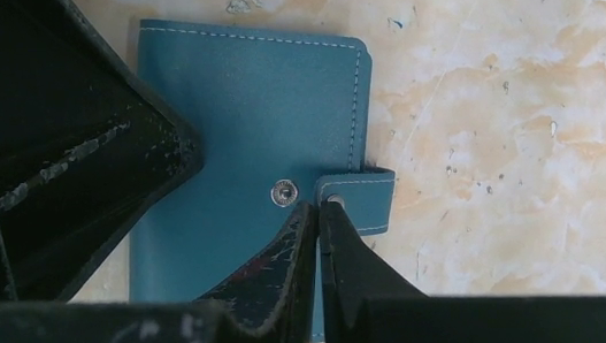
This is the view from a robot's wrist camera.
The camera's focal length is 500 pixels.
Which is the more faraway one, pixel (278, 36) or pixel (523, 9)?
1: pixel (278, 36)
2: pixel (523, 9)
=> 2
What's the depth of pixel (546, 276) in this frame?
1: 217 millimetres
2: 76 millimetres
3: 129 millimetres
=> 1
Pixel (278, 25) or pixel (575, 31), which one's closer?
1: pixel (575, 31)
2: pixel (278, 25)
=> 2
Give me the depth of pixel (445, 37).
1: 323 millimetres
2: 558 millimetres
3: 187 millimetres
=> 3
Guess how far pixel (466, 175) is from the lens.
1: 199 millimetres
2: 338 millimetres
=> 1
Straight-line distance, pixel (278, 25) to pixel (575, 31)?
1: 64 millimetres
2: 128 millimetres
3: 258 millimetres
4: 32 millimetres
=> 2
